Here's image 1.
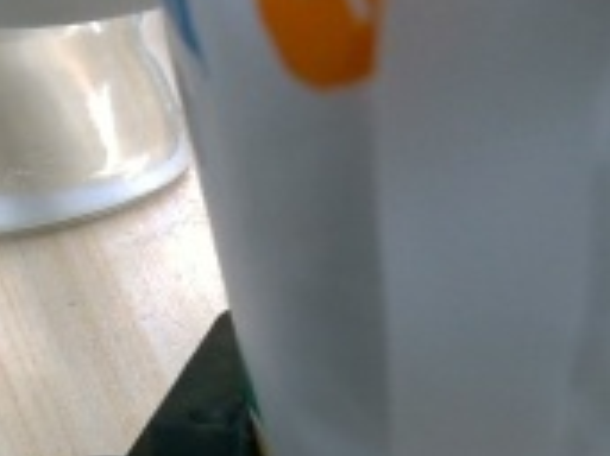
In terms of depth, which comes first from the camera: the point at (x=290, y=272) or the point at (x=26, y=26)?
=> point at (x=290, y=272)
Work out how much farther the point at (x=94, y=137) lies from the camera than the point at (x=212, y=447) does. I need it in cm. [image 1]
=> 12.2
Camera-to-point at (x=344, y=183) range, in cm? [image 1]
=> 4.6
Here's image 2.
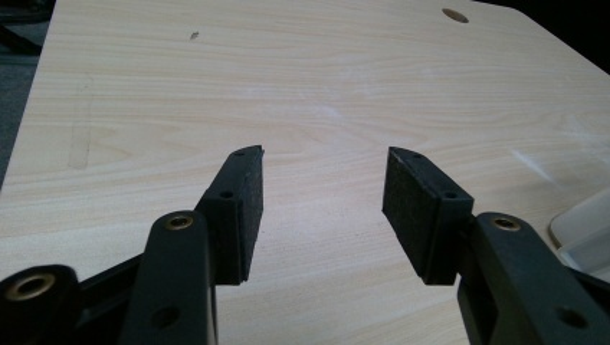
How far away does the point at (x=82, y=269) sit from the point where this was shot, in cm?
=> 14.6
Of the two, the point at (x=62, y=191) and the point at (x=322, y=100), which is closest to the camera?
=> point at (x=62, y=191)
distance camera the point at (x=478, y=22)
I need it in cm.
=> 54.2
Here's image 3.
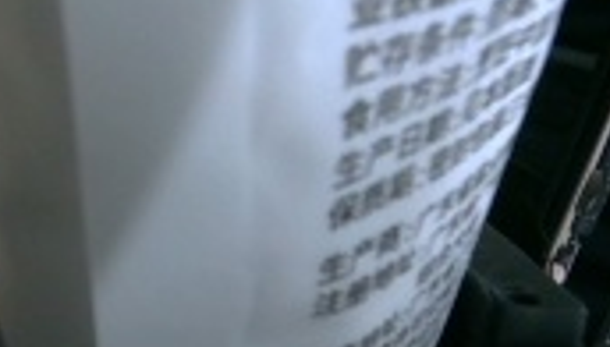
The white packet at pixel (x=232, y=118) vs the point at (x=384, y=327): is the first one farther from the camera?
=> no
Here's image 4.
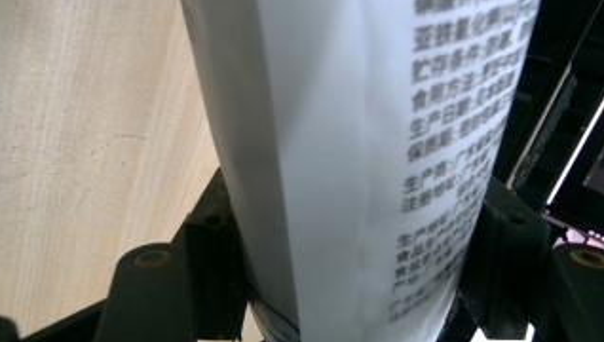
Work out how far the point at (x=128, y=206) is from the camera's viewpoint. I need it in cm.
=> 23.6
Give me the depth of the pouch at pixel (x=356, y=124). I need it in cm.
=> 5.1
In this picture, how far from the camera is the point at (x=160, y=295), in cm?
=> 6.2
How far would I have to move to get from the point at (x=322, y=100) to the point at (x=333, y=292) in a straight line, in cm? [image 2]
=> 16.8
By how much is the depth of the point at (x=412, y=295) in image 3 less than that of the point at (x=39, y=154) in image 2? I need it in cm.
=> 10.5
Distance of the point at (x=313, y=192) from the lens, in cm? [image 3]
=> 5.5
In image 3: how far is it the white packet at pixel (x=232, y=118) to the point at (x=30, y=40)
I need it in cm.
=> 1.4
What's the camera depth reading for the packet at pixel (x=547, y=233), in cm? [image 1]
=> 4.3
